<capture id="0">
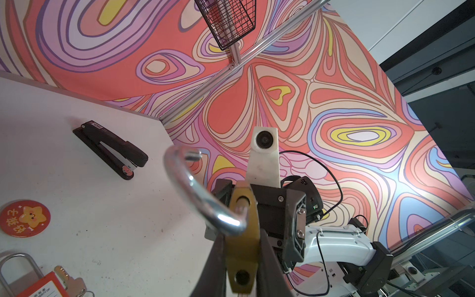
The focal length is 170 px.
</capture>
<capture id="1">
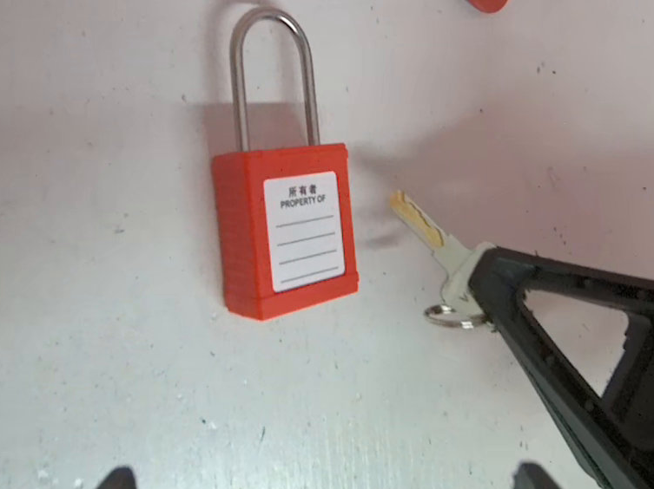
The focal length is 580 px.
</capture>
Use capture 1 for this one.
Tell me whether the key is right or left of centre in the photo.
right

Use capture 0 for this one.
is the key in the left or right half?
left

